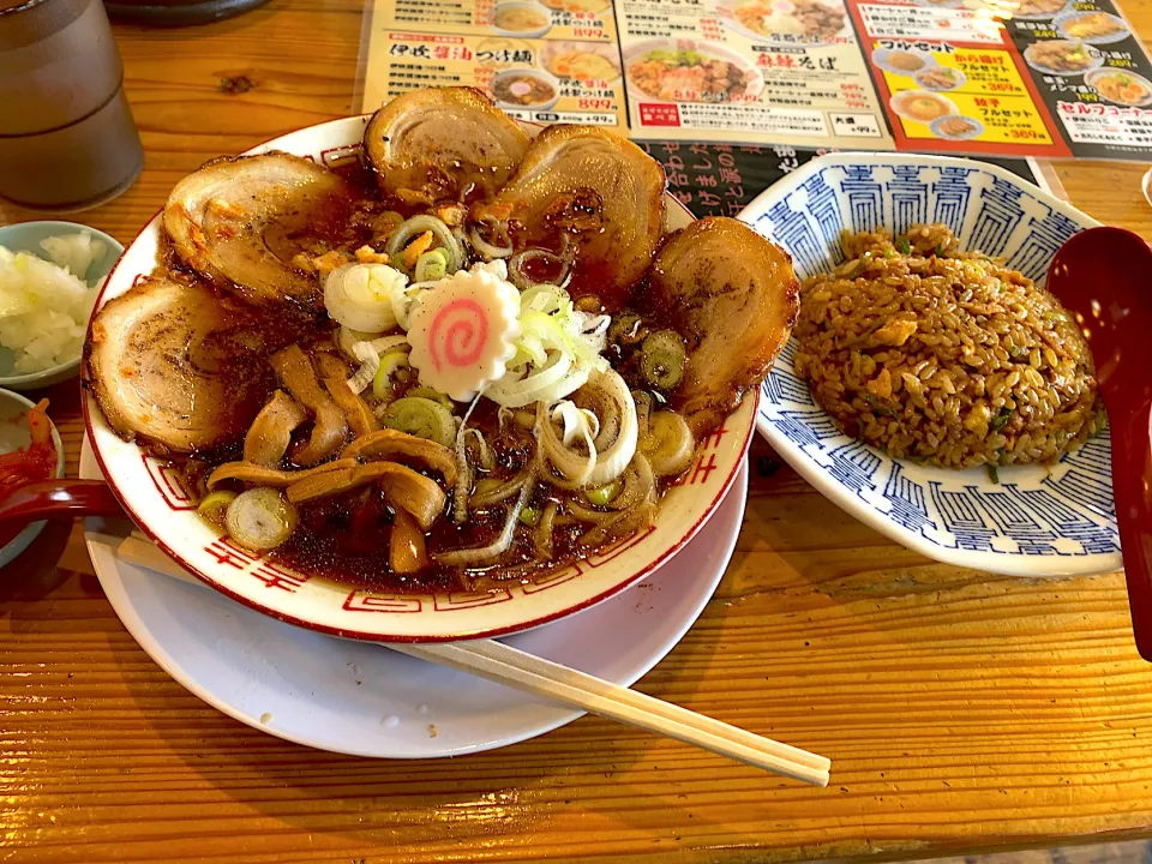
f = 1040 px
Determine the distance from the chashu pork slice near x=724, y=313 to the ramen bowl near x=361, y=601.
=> 143 mm
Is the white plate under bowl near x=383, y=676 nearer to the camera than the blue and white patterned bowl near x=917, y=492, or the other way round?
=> the white plate under bowl
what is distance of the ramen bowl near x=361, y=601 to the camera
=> 279 mm
